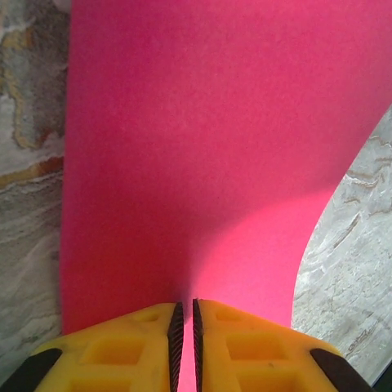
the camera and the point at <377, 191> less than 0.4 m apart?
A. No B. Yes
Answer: B. Yes
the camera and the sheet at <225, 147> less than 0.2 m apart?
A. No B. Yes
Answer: B. Yes
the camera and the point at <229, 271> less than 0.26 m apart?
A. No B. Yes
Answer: B. Yes
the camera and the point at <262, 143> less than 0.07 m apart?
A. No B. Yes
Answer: A. No
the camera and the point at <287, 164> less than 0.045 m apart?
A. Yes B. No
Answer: B. No
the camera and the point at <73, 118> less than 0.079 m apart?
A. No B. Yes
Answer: B. Yes
